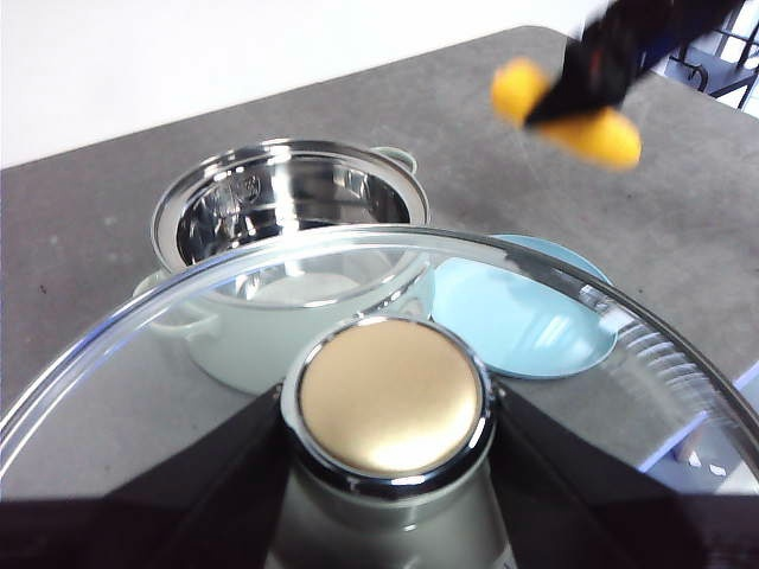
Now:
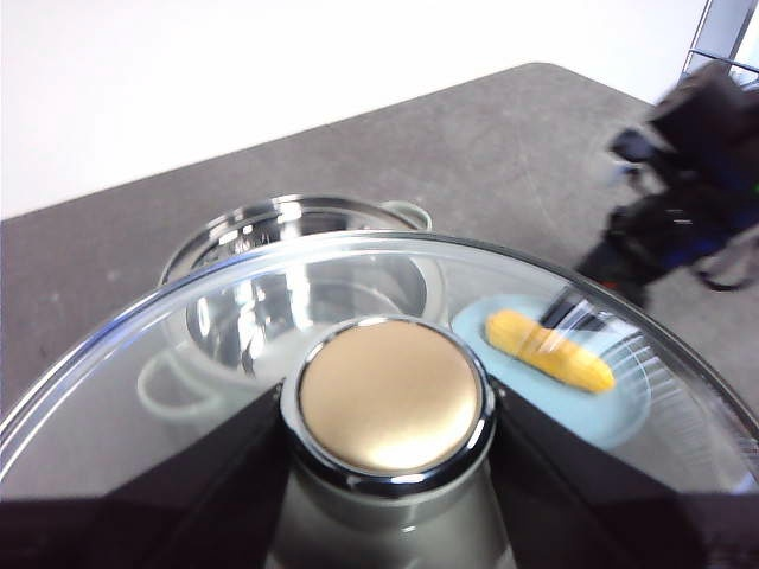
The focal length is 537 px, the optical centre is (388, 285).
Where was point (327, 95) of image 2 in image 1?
[320, 52]
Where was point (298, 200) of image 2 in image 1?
[288, 143]
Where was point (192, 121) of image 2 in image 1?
[186, 75]
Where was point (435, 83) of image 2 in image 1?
[428, 44]
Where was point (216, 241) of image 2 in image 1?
[210, 178]
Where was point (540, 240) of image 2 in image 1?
[525, 192]
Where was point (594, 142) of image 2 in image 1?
hidden
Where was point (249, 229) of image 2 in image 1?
[241, 170]
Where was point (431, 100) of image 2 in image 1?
[423, 60]
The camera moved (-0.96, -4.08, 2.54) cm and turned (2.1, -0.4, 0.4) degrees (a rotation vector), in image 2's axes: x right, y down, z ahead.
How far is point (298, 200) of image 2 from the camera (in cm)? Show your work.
Same point in image 1: (288, 143)
Lens distortion: small
With the camera's turn undone = (288, 143) rotated by (-2.1, 0.4, -0.4) degrees = (292, 165)
Parallax in y = 165 - 200 = -35 px
Pixels from centre = 165 - 285 = -120 px
Depth = (focal length · move down - pixels from centre · move ahead) / parallax = (537 · (-4.08) - (-120) · 2.54) / (-35) = (-2190.96 - (-304.8)) / (-35) = -1886.16 / (-35) = 53.9 cm
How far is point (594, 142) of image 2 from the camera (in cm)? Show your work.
Same point in image 1: hidden, so can't triangulate
Depth ≈ 89.8 cm
